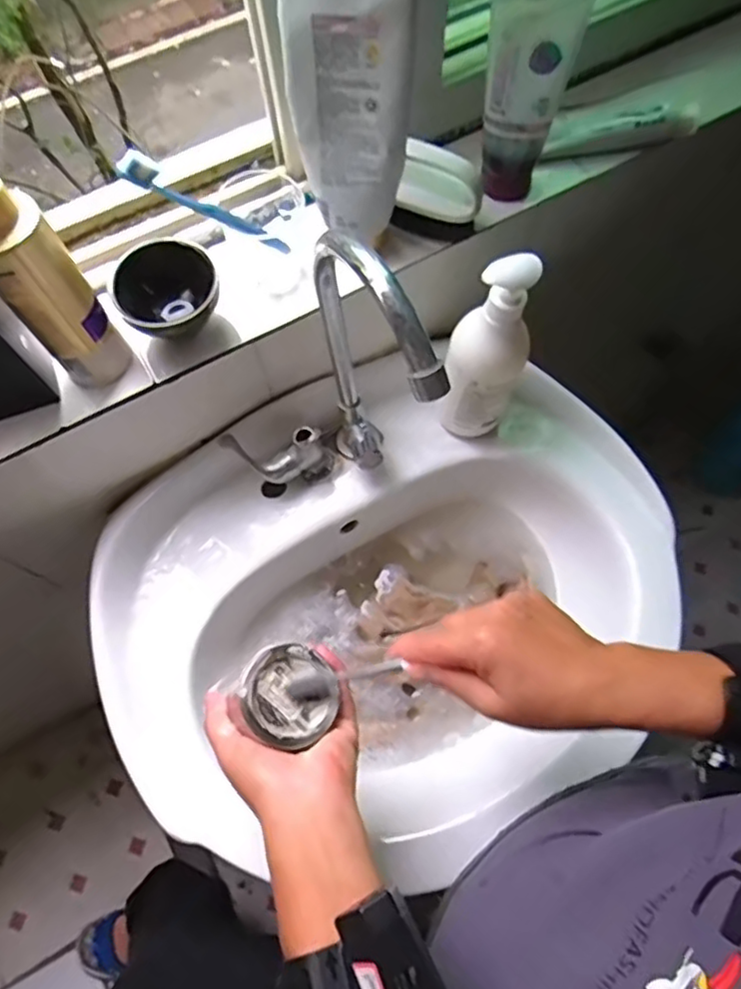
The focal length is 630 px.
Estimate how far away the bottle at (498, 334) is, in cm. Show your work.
Edge pixels: (518, 253), (466, 439)
Actual size across the line of sight ≈ 17.3 cm
Size in the image = √((518 - 466)² + (439 - 253)²) = 193 px
Distance = focal length · actual size / size in the image = 630 · 17.3 / 193 = 56.5 cm
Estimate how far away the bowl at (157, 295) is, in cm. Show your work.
Edge pixels: (110, 288), (218, 288)
Actual size across the line of sight ≈ 8.9 cm
Size in the image = 218 - 110 = 108 px
Distance = focal length · actual size / size in the image = 630 · 8.9 / 108 = 51.9 cm
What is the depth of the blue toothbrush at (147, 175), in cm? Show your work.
Edge pixels: (118, 161), (289, 247)
Actual size across the line of sight ≈ 14.1 cm
Size in the image = √((289 - 118)² + (247 - 161)²) = 191 px
Distance = focal length · actual size / size in the image = 630 · 14.1 / 191 = 46.5 cm
